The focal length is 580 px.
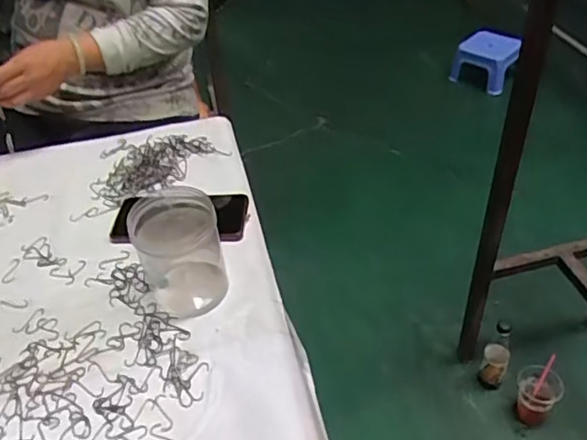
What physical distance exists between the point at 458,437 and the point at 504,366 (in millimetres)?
202

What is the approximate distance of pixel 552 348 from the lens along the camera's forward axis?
152.1cm

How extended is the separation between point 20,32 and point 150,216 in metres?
0.543

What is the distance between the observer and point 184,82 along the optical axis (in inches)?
41.65

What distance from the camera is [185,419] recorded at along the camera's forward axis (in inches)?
21.33

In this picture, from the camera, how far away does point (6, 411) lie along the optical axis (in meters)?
0.563

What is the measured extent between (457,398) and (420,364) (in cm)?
11.4

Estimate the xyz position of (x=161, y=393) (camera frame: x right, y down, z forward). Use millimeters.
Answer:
(-129, 169, 563)

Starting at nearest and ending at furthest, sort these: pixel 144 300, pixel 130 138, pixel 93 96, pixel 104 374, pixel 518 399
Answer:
pixel 104 374, pixel 144 300, pixel 130 138, pixel 93 96, pixel 518 399

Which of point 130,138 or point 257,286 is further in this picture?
point 130,138

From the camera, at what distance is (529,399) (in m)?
1.344

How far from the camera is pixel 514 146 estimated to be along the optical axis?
3.505 ft

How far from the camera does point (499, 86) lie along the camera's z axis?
270.9cm

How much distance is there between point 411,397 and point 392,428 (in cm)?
8.9

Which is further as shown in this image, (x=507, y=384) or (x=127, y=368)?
(x=507, y=384)

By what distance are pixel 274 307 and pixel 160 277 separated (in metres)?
0.137

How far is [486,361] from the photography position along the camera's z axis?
1.439m

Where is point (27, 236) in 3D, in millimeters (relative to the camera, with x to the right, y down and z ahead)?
(-342, 22, 744)

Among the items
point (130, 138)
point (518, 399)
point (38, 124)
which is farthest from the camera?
point (518, 399)

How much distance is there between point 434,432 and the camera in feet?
4.449

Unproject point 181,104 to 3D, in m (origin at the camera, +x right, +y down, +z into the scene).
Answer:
(-0.206, -0.213, 1.068)

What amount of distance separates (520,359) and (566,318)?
0.752ft

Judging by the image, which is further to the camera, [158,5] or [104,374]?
[158,5]
